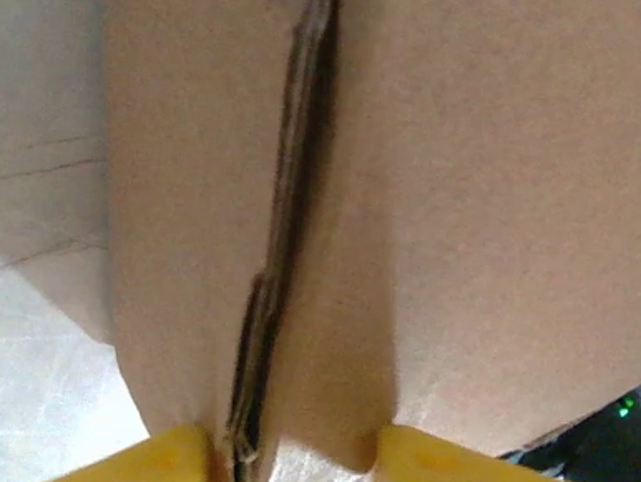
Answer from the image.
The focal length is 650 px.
deeper of pixel [10, 210] and pixel [406, 198]: Pixel [10, 210].
farther item, pixel [57, 434] vs pixel [180, 263]: Pixel [57, 434].
straight-line distance pixel [499, 188] to pixel [10, 210]: 67 millimeters.
camera-to-pixel [301, 280] distance: 64 millimeters.
pixel [254, 424] range from camera: 79 millimeters.
distance from pixel [57, 434] to pixel [180, 263]: 70 millimeters.
